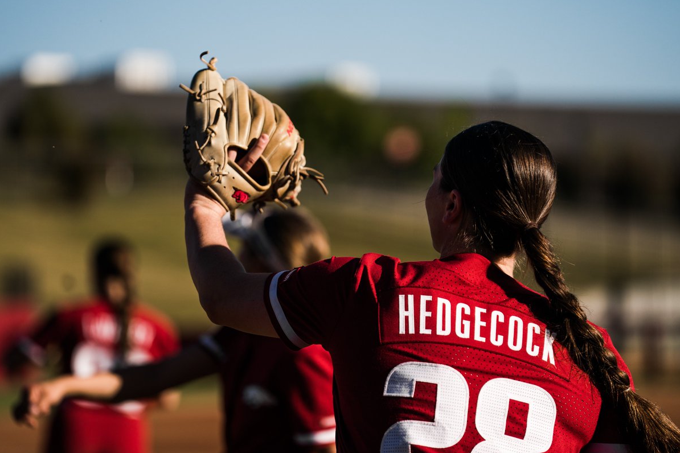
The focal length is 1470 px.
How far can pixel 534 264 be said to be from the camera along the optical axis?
3543 mm

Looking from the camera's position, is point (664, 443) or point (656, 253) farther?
point (656, 253)

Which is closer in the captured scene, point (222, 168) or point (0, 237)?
point (222, 168)

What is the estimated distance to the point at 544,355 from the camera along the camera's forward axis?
10.9 feet

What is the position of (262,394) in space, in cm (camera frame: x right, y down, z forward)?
(-29, 63, 551)

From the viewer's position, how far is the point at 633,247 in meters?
75.2

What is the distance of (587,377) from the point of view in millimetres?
3381

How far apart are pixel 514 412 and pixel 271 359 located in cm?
242

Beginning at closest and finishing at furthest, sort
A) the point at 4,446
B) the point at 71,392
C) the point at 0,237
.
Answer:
the point at 71,392 → the point at 4,446 → the point at 0,237

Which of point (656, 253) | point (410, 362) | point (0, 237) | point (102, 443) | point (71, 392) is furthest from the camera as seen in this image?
point (656, 253)

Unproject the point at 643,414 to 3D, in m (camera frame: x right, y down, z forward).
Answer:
(0.69, 0.43, 3.36)

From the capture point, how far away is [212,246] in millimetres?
3541

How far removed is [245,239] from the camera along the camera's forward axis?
612cm

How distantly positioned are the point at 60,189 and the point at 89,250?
10575mm

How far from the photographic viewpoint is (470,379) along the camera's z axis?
321 cm

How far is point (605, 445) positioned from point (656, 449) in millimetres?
124

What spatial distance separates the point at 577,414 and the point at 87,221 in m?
67.2

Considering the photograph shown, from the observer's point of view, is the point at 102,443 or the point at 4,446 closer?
the point at 102,443

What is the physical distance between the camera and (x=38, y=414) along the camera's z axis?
477 centimetres

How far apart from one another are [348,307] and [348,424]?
298 millimetres

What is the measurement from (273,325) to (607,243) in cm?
7242

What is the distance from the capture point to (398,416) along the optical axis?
10.5ft

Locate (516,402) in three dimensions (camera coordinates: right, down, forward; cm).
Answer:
(39, 39, 324)
